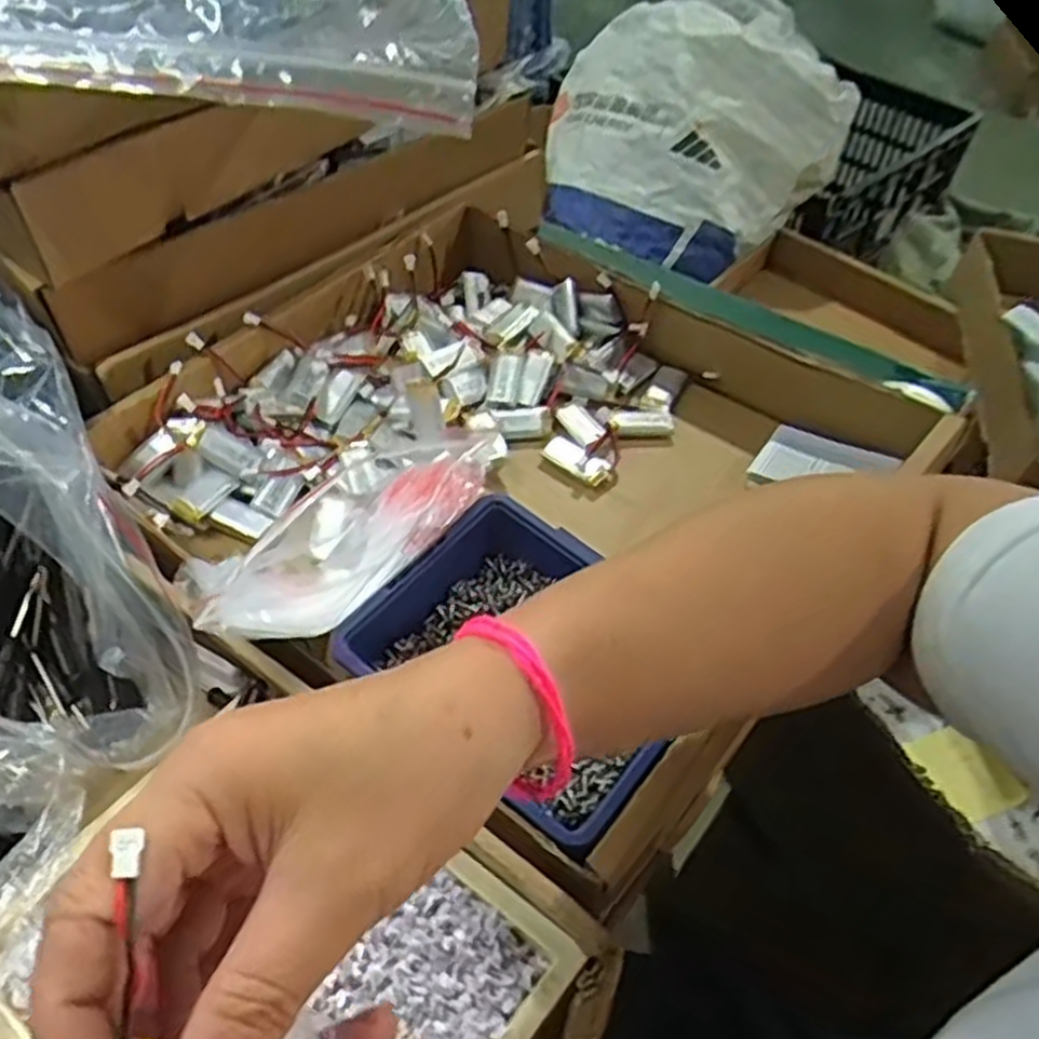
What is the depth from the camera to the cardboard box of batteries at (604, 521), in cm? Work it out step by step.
Edges: (97, 420), (684, 828)
Physical span across the line of sight ≈ 40.7 cm
Span in the image = sqrt((684 - 97)^2 + (828 - 420)^2) = 715 px
Focal length ≈ 850 px
Depth = focal length * physical span / span in the image = 850 * 40.7 / 715 = 48.4 cm
